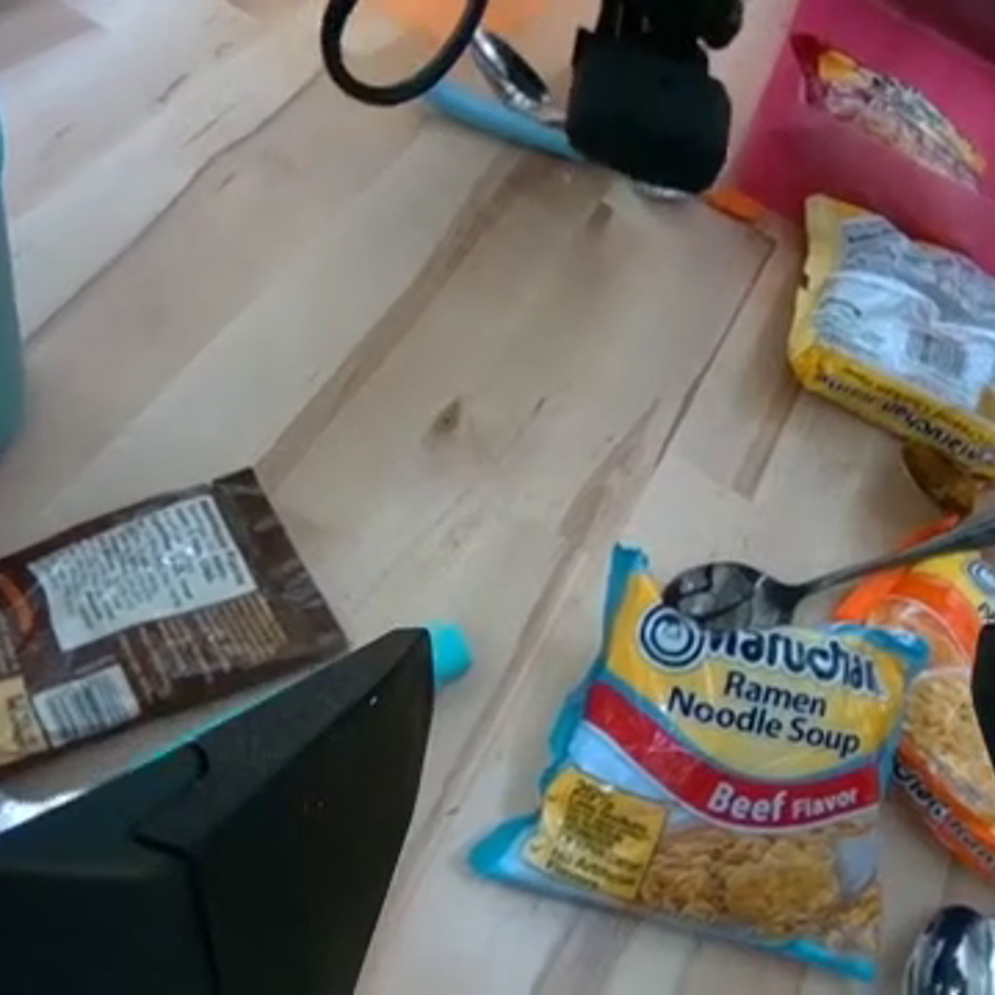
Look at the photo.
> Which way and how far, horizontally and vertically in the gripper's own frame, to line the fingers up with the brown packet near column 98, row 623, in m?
left by 0.174 metres and down by 0.073 metres
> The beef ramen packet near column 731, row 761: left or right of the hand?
right
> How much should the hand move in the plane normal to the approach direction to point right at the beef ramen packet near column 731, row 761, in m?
right by 0.022 metres and down by 0.115 metres
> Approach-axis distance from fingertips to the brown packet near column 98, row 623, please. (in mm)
149 millimetres
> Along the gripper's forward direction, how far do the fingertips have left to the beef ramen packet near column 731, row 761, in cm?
13.9 centimetres
